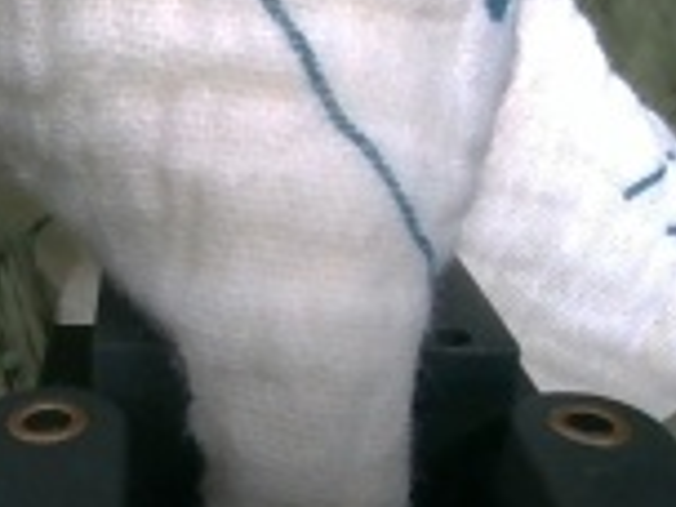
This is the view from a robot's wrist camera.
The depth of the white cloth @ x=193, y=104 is 2.9 inches.
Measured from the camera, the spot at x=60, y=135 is 3.0 inches away.
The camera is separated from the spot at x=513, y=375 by 3.4 inches.
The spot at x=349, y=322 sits 3.1 inches from the camera.
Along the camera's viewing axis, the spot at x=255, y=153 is 2.9 inches out.
